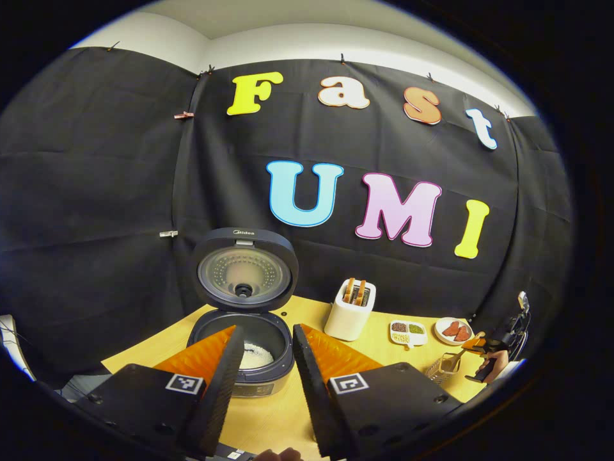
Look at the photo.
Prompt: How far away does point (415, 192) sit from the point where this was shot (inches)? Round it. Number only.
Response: 30

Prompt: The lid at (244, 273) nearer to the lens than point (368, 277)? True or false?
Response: True.

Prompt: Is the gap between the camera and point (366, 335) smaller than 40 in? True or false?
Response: True.

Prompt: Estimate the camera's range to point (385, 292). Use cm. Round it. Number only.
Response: 85

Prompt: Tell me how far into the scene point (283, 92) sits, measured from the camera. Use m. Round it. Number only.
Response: 0.78

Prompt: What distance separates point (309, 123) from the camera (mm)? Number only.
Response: 797

